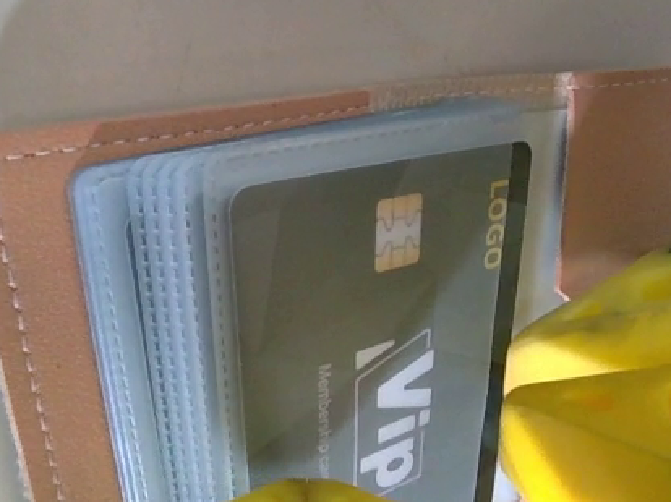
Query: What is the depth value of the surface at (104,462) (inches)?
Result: Close to 3.3 in.
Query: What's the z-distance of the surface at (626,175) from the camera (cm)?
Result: About 13.4 cm.
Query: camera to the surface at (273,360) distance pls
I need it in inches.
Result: Depth: 3.4 in.
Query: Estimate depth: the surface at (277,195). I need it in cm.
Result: It's roughly 8.1 cm from the lens.
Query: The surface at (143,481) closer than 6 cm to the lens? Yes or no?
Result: No.
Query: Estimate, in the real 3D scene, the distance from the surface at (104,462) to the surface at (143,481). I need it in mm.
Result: They're about 6 mm apart.
